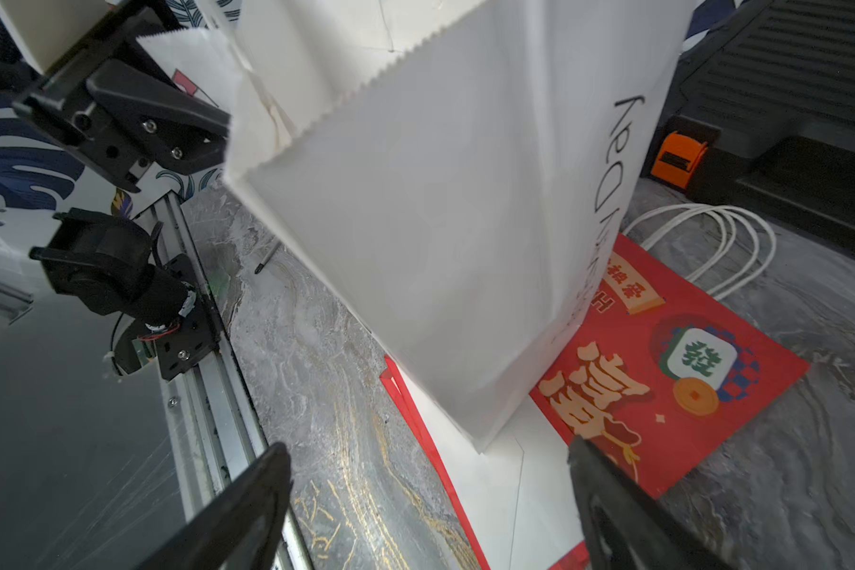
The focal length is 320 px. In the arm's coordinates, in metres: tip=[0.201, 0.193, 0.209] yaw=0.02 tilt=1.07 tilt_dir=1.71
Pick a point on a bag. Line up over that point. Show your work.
Bag: pixel (480, 135)
Where the gripper would land: (485, 493)
Gap right in the picture ≈ 0.023 m
Gap up in the picture ≈ 0.059 m
Picture right, in the arm's axes = (cos(yaw), sin(yaw)) = (cos(0.02), sin(0.02)) = (1.000, 0.020)
Picture up, in the arm's axes = (-sin(yaw), cos(yaw)) = (-0.020, 1.000)
Move = gap right · picture right + gap up · picture up = 0.023 · (1.000, 0.020) + 0.059 · (-0.020, 1.000) = (0.022, 0.059) m
Goal = tip + move = (0.201, 0.193) + (0.022, 0.059) = (0.223, 0.252) m
Distance to move = √(0.022² + 0.059²) = 0.063 m
Lined up already (within 0.02 m)? 0.063 ≥ 0.02, so no
